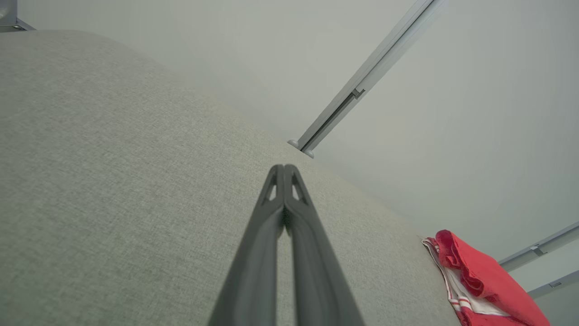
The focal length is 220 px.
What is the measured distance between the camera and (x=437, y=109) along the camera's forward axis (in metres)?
0.676

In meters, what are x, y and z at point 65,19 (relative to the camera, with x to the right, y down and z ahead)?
(-0.705, -0.434, 0.656)

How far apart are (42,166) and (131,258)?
0.326 feet

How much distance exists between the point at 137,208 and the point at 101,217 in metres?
0.024

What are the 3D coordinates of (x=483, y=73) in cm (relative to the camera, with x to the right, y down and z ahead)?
(55.4, -23.6, 61.0)

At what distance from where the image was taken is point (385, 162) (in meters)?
0.791

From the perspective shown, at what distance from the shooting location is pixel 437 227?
909 mm

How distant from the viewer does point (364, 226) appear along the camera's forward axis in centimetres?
37.0

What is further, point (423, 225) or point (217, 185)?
point (423, 225)

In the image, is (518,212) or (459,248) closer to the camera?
(459,248)

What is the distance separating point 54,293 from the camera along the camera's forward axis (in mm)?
120

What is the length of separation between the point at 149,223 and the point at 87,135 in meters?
0.107

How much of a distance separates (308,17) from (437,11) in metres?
0.330

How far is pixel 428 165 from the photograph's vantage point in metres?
0.777

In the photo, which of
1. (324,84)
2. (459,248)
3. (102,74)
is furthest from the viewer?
(324,84)

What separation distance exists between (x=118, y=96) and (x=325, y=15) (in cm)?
53.4

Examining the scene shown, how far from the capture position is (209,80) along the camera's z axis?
2.317ft

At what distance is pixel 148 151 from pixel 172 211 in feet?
0.248

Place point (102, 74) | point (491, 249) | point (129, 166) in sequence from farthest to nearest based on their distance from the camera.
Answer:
point (491, 249) > point (102, 74) > point (129, 166)

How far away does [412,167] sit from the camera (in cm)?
78.7

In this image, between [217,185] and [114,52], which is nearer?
[217,185]

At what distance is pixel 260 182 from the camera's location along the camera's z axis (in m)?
0.294

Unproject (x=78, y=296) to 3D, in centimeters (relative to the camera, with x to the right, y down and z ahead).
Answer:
(-12.6, 8.4, 12.6)
